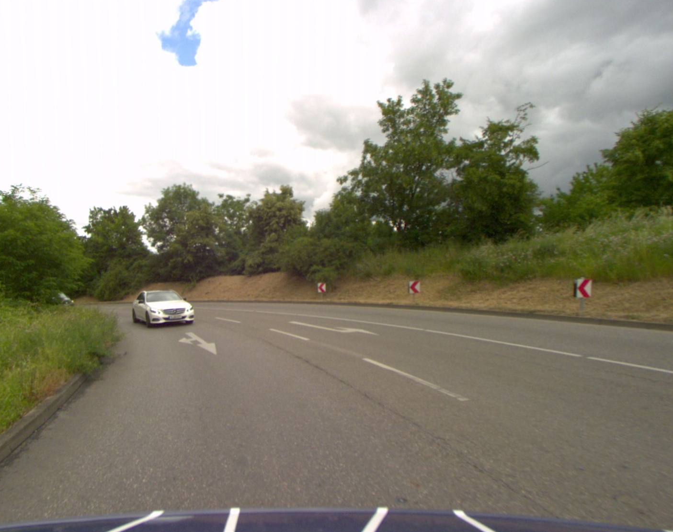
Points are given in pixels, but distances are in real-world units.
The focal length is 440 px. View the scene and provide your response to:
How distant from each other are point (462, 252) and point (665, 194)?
9.90 m

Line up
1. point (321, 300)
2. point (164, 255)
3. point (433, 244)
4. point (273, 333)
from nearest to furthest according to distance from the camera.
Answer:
point (273, 333) → point (321, 300) → point (433, 244) → point (164, 255)

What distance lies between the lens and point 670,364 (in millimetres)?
8179

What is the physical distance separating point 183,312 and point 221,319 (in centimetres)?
254

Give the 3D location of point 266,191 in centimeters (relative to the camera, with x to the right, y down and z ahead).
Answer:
(-656, -650, 3847)

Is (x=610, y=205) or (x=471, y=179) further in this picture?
(x=610, y=205)

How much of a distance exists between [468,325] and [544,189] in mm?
17007

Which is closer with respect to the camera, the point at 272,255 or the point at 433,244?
the point at 433,244

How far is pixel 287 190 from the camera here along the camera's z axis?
126ft

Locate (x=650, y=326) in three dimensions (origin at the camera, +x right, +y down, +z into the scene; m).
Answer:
(6.60, 1.39, 11.41)

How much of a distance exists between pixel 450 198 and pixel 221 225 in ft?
60.8

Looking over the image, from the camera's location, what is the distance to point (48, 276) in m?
17.0

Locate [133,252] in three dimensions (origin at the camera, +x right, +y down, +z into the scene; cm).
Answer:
(-2190, -156, 4333)

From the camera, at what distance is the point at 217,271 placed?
124 ft

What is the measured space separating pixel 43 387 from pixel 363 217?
27.1m

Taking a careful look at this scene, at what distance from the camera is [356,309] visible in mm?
20300

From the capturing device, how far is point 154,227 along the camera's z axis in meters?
38.8

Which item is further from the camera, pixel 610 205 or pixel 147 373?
pixel 610 205

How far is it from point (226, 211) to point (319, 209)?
14.3m

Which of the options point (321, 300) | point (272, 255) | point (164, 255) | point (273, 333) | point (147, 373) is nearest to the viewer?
point (147, 373)

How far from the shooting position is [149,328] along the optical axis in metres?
15.7

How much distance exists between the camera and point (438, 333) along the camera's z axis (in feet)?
40.3

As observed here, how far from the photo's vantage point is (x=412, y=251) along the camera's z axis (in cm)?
3060
